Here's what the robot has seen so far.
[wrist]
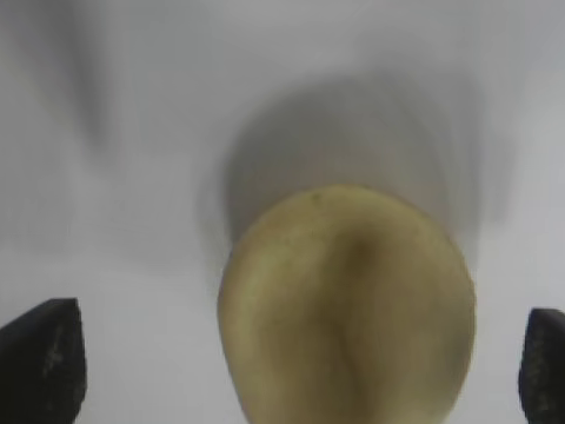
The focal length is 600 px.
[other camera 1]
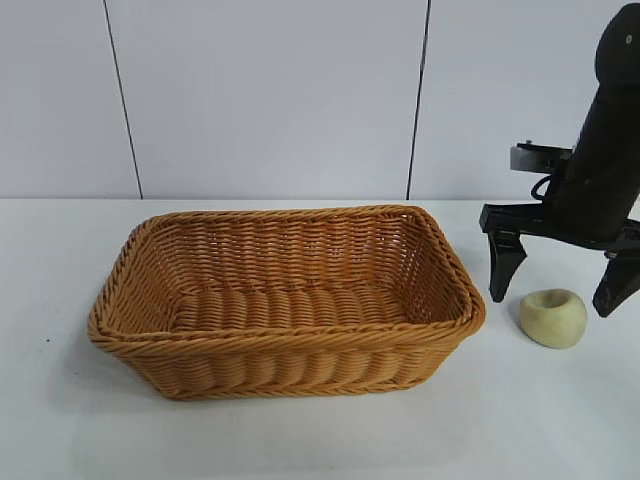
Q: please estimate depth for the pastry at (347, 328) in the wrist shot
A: ~127mm.
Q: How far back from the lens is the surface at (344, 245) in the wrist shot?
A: ~127mm.
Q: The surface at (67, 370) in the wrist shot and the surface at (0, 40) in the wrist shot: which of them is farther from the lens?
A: The surface at (0, 40) in the wrist shot.
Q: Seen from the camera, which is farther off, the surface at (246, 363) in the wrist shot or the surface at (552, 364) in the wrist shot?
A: The surface at (246, 363) in the wrist shot.
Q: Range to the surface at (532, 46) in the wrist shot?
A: ~131mm.
